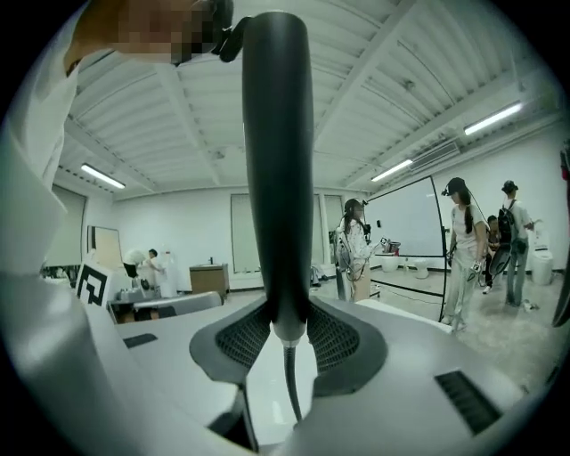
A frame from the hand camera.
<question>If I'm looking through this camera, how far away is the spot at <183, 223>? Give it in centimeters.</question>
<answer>The spot at <183, 223> sits about 414.0 cm away.</answer>
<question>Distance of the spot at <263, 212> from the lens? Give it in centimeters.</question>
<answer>Estimated at 6.6 cm.</answer>
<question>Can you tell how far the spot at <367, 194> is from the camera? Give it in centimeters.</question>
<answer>Approximately 585.7 cm.</answer>
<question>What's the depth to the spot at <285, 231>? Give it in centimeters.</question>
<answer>Depth: 6.7 cm.</answer>
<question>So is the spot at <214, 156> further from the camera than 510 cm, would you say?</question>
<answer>no</answer>
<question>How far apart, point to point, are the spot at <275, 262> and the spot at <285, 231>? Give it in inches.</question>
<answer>Close to 0.8 in.</answer>
